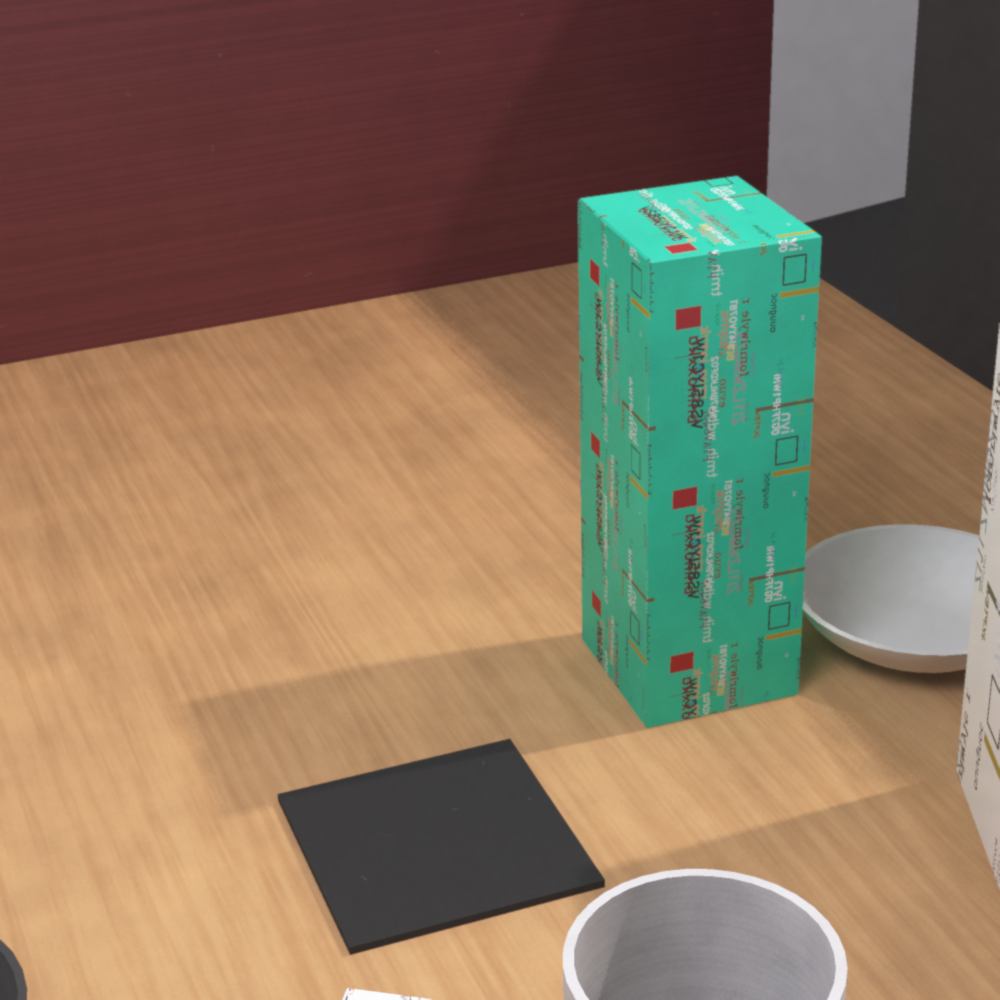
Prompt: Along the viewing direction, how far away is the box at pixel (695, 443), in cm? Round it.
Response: 77cm from the camera.

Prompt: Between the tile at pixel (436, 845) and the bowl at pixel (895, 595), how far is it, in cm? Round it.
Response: Best guess: 26cm.

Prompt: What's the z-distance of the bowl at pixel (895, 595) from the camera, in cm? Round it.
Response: That's 90cm.

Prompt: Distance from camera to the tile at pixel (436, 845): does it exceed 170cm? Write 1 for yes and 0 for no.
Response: 0

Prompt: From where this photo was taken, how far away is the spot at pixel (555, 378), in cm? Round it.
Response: 113cm from the camera.

